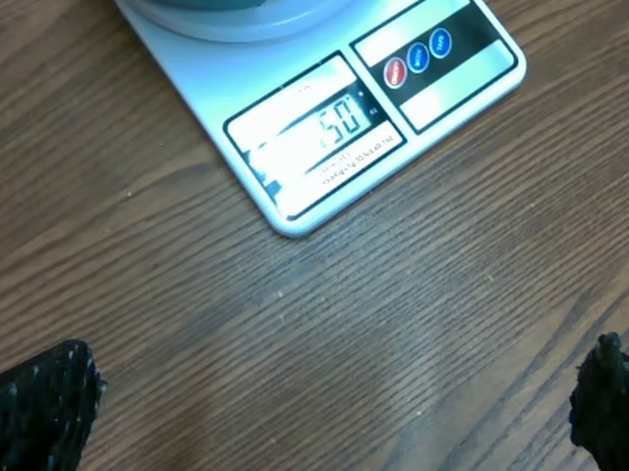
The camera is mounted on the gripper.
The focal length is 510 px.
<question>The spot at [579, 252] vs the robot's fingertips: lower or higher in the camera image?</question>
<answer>higher</answer>
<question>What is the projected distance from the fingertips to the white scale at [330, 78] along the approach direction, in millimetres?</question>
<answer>171 mm</answer>
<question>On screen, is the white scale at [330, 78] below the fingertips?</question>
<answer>no</answer>
